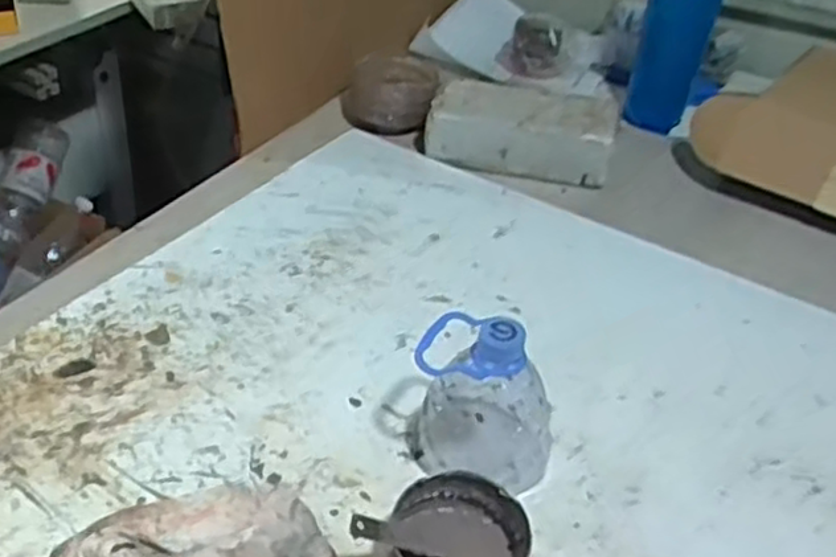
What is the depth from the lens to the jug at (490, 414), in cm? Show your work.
Edges: (511, 318), (512, 495)
Physical span across the line of sight ≈ 12.7 cm
Span in the image = sqrt((512 - 511)^2 + (495 - 318)^2) = 177 px
Focal length ≈ 890 px
Depth = focal length * physical span / span in the image = 890 * 12.7 / 177 = 63.9 cm
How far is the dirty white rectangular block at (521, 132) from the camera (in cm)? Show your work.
Edges: (425, 120), (613, 145)
Physical span across the line of sight ≈ 21.6 cm
Span in the image = sqrt((613 - 425)^2 + (145 - 120)^2) = 190 px
Depth = focal length * physical span / span in the image = 890 * 21.6 / 190 = 101.2 cm
